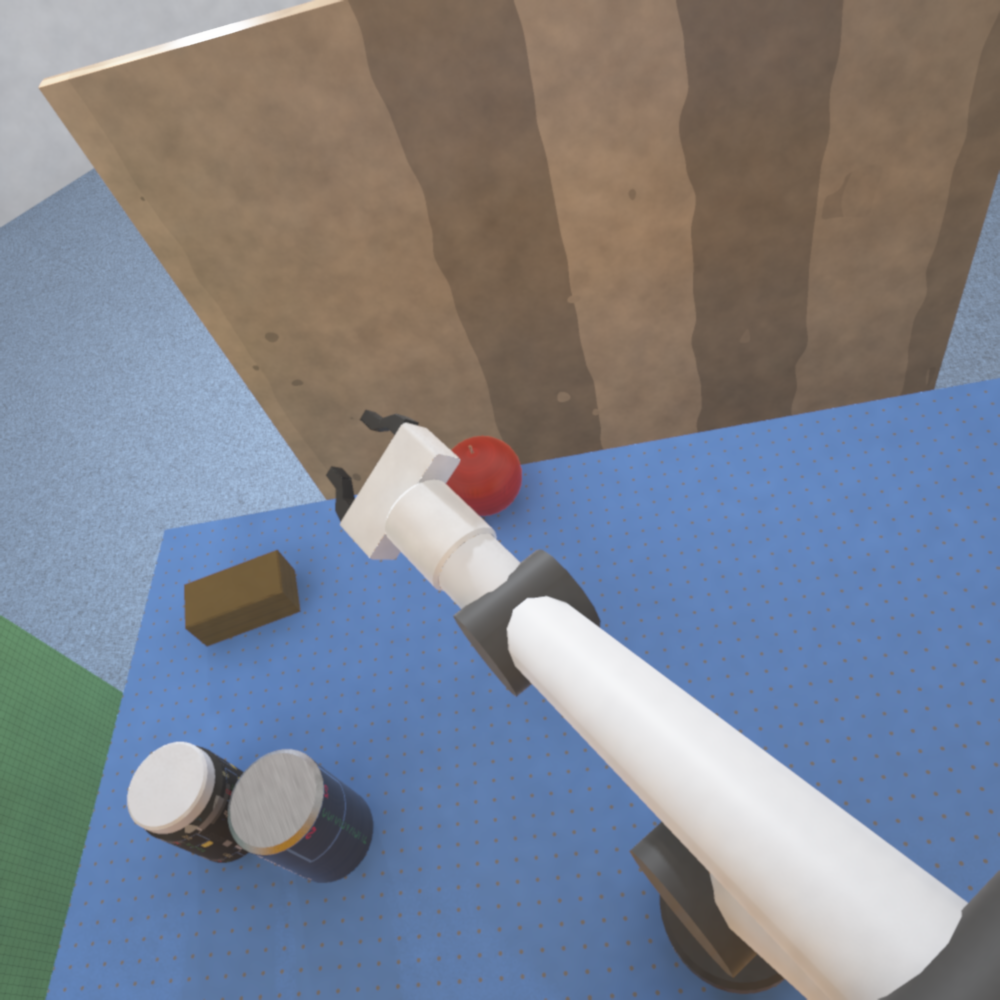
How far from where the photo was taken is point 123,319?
239.7 centimetres

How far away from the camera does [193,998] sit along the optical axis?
1.994 ft

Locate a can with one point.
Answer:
[300,817]

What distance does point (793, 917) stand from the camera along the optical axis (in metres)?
0.29

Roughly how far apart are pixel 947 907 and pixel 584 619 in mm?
284

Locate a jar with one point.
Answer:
[186,800]

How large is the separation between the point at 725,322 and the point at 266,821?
900 mm

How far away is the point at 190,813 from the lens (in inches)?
22.98

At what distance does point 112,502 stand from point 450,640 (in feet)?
4.95

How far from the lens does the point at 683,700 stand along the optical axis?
15.97 inches

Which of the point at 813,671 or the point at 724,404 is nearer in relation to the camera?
the point at 813,671

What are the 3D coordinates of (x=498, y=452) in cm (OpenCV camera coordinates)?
(-0.1, -4.6, 76.6)

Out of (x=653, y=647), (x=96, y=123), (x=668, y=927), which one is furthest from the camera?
(x=96, y=123)

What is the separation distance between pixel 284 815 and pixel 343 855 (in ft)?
0.25

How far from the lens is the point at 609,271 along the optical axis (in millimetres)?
1059

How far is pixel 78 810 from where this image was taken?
3.747 ft

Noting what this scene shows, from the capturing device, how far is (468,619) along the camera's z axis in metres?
0.56

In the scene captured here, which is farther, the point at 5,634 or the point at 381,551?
the point at 5,634

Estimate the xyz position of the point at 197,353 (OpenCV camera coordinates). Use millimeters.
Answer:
(-845, -409, 2211)
